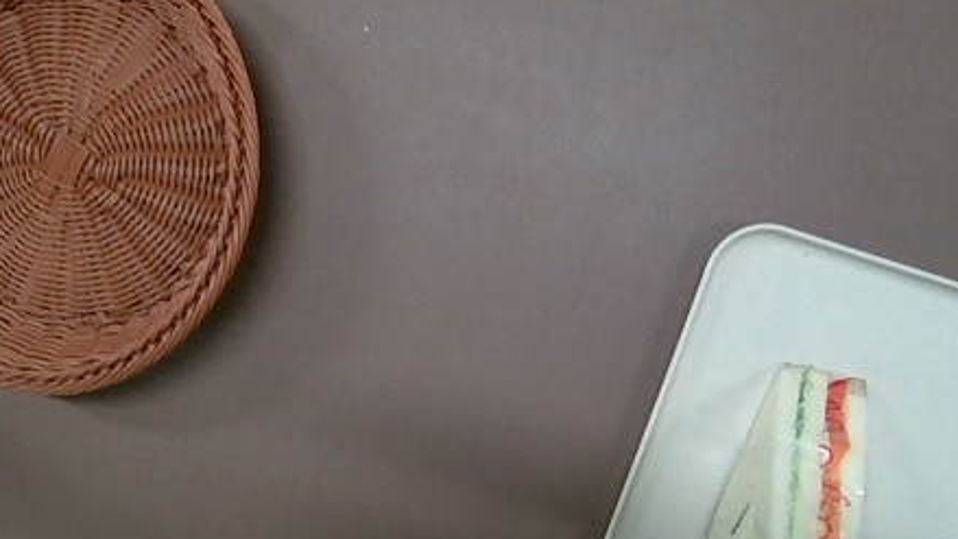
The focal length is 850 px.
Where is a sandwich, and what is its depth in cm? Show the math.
Position in the image: (791, 492)
Endpoints: (727, 476), (860, 499)
Apparent size = sqrt((860 - 727)**2 + (499 - 476)**2) = 135 px
Physical size ~ 7.6 cm
Depth = focal length * physical size / apparent size = 850 * 7.6 / 135 = 47.9 cm
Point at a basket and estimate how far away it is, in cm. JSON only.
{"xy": [42, 153], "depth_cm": 55.4}
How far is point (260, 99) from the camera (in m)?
0.539
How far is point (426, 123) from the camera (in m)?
0.522
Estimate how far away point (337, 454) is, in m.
0.552
